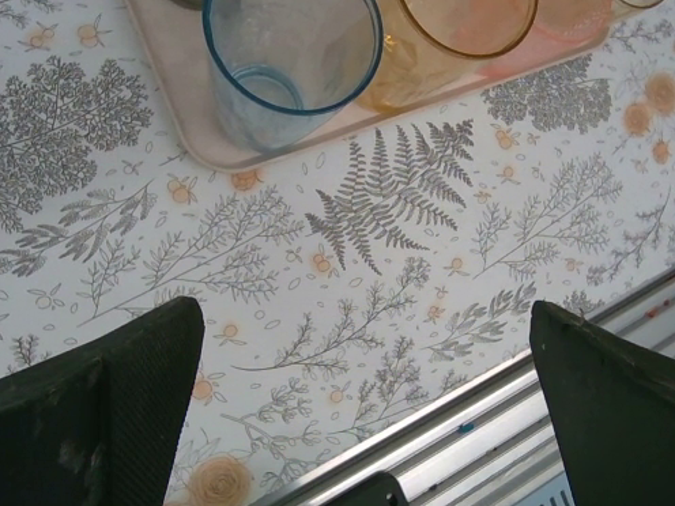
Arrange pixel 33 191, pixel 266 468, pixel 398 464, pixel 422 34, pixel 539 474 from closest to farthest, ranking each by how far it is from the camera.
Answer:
pixel 422 34
pixel 33 191
pixel 266 468
pixel 398 464
pixel 539 474

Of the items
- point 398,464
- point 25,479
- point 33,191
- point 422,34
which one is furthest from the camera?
point 398,464

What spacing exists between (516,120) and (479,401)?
9.06 inches

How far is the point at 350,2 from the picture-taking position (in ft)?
0.850

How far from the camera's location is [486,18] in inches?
11.27

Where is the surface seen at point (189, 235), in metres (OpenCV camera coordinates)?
(-0.099, -0.012, 0.363)

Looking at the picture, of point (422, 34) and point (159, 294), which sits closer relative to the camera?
point (422, 34)

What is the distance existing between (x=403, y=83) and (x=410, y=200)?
0.105m

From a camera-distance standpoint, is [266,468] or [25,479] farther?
[266,468]

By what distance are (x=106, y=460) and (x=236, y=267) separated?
27.6 cm

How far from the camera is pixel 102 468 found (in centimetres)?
9.6

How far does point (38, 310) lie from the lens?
33.8 centimetres

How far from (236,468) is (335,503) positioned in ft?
0.247

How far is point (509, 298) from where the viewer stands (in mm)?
425

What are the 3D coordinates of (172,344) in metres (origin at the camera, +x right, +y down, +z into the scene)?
(-0.039, 0.022, 0.128)

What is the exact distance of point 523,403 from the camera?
42.5cm

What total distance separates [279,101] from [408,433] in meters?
0.260

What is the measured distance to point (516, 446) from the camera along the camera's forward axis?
0.422 m

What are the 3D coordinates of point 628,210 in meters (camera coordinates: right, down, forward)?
(0.258, -0.038, 0.459)

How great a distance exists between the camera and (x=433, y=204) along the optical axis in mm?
410

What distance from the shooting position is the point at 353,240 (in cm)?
39.2

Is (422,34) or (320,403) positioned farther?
(320,403)

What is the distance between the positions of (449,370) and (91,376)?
0.348 m
